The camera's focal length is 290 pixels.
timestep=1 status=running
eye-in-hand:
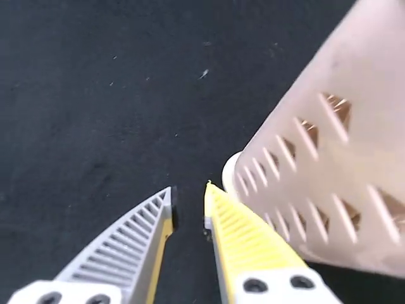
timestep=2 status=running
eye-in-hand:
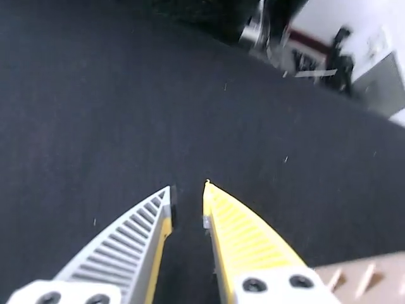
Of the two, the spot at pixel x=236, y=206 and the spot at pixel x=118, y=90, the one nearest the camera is the spot at pixel x=236, y=206.
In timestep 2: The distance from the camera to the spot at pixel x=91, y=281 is 0.079 m.
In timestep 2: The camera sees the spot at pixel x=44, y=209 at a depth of 0.143 m.
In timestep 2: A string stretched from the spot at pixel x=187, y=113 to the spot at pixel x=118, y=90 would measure 0.047 m.
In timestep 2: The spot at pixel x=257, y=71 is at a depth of 0.230 m.
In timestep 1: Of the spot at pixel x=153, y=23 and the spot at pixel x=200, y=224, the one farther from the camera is the spot at pixel x=153, y=23.
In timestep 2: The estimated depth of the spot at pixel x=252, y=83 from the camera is 0.222 m.
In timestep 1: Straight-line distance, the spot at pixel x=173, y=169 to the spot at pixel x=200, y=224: 0.039 m.
